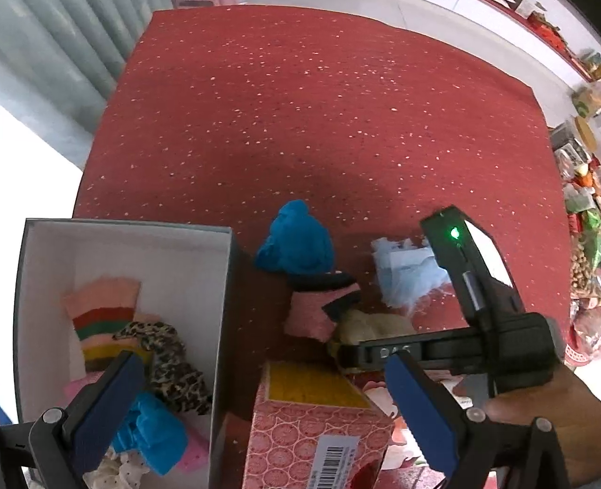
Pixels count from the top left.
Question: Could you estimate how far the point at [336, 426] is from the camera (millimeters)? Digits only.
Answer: 122

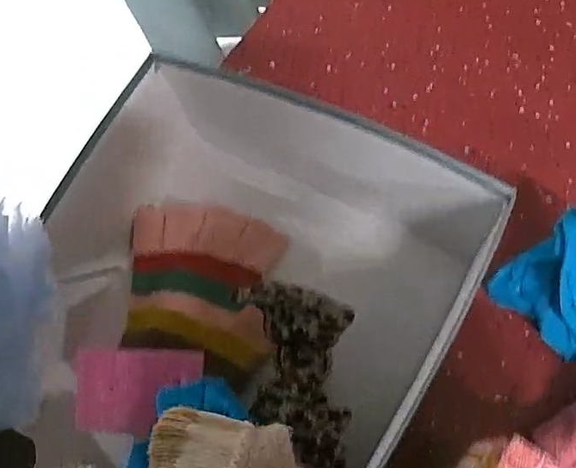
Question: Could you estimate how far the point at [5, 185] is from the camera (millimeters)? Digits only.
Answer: 1076

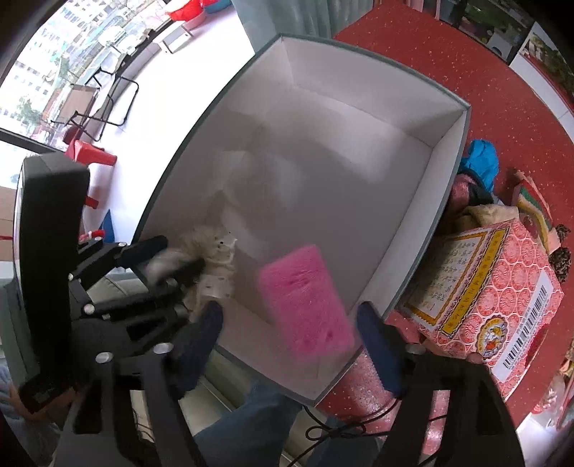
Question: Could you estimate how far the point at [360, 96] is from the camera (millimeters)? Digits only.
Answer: 197

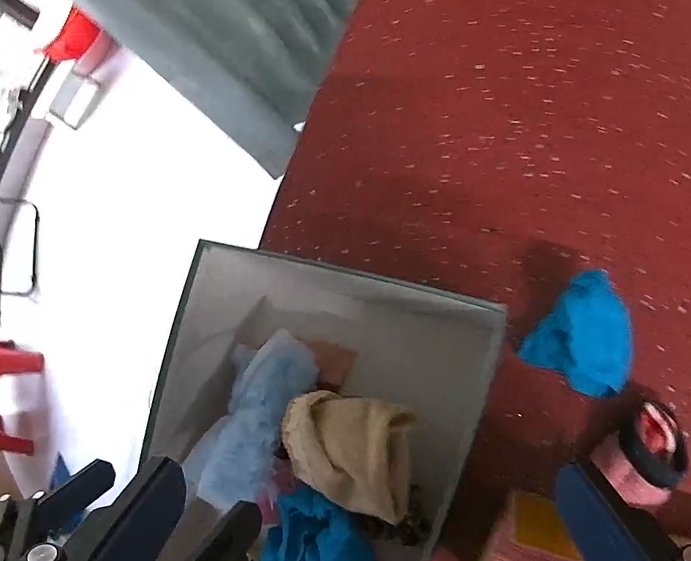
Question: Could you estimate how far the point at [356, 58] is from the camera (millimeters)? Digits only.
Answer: 407

